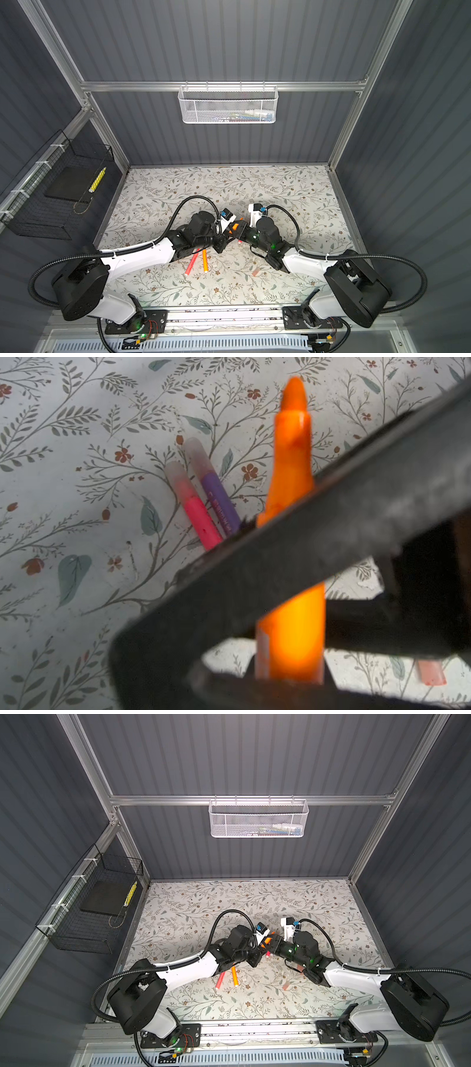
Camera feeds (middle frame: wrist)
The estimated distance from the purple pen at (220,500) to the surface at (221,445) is 6.1 centimetres.
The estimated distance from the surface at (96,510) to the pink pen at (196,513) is 7.6 centimetres.
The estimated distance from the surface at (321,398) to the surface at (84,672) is 30.1 centimetres.
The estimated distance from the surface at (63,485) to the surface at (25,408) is 7.9 centimetres.
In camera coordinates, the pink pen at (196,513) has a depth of 22.0 centimetres.
